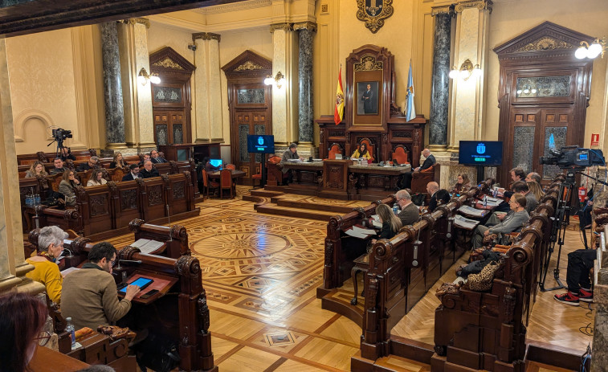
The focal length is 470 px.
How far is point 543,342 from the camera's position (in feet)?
14.2

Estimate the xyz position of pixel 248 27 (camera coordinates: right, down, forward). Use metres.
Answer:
(-1.67, -4.77, 14.24)

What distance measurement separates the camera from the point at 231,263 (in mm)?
7180

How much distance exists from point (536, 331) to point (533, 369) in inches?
23.0

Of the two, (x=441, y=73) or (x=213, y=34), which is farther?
(x=213, y=34)

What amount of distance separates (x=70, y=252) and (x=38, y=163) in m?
5.18

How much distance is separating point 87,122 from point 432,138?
8.86m

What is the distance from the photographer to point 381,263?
4426 mm

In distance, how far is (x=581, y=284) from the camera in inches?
212

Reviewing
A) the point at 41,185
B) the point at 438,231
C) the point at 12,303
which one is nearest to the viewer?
the point at 12,303

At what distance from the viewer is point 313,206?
10648mm

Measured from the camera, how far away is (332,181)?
11.3 meters

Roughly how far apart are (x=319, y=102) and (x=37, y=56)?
732 centimetres

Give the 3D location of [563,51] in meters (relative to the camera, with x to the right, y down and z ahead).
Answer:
(5.67, -2.95, 10.33)

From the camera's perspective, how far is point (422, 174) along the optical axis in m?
10.8

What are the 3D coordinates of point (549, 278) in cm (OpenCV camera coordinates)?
(319, 120, 614)

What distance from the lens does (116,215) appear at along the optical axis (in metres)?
8.80

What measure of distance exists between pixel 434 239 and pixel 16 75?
1010cm

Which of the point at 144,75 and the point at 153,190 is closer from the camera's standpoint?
the point at 153,190

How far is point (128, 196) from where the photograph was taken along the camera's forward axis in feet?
29.9

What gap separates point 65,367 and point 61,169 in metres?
8.27

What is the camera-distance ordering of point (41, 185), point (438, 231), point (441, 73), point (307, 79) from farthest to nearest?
point (307, 79) → point (441, 73) → point (41, 185) → point (438, 231)

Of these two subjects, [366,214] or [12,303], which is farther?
[366,214]
